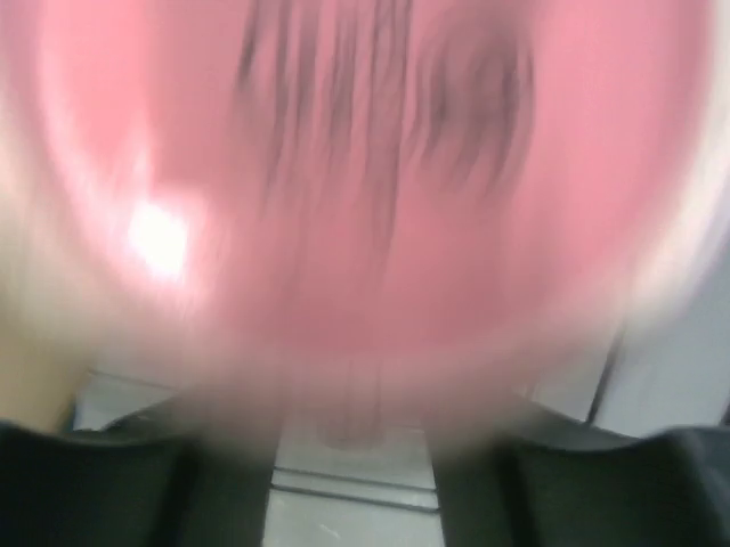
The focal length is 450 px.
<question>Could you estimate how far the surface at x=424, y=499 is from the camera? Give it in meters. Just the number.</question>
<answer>0.22</answer>
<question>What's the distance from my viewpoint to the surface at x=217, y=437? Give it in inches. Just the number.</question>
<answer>3</answer>
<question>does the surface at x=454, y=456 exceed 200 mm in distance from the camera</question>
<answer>No</answer>
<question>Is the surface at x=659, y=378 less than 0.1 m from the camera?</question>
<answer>No</answer>
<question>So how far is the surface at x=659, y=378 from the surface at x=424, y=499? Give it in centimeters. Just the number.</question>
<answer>13</answer>
